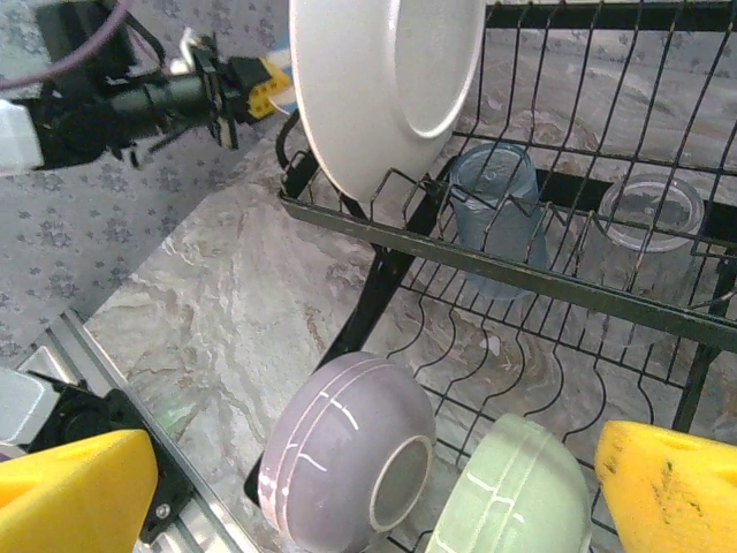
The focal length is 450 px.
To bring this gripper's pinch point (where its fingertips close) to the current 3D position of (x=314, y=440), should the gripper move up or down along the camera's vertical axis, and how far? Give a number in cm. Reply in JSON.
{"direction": "down", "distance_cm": 7.1}

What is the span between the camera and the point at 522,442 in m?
0.264

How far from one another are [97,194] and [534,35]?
0.694 m

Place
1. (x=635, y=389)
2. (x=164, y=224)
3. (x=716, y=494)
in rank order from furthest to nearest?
(x=164, y=224), (x=635, y=389), (x=716, y=494)

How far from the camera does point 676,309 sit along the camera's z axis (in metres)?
0.179

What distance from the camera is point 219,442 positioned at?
498mm

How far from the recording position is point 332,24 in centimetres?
18.8

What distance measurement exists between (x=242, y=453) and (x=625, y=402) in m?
0.381

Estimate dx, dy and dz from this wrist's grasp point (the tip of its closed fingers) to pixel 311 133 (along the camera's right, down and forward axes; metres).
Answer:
(-0.029, -0.103, 0.117)

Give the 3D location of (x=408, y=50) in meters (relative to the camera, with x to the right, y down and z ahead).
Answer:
(0.019, -0.113, 0.222)

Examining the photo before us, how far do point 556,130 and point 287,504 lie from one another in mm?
522

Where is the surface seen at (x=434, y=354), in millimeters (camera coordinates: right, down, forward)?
(67, 80, 469)

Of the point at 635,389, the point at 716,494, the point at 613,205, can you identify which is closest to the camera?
the point at 716,494

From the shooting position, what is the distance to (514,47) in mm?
678

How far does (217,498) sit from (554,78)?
669mm

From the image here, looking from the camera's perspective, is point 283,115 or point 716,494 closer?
point 716,494

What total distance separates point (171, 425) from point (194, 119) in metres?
0.351

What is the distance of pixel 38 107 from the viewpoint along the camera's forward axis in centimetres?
36.0

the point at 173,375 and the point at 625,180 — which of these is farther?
the point at 173,375

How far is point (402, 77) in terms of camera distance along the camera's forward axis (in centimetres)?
22.6

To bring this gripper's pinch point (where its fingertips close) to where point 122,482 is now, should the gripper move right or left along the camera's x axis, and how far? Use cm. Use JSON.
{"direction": "left", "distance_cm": 4.7}

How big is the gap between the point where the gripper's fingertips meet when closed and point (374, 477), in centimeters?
22.6

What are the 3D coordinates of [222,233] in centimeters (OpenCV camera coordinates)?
(-22.1, -6.6, 67.5)

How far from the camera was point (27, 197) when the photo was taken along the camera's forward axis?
60.6 centimetres

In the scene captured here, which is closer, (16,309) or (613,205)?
(613,205)

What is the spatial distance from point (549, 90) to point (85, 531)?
2.218 feet

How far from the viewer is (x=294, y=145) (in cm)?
72.9
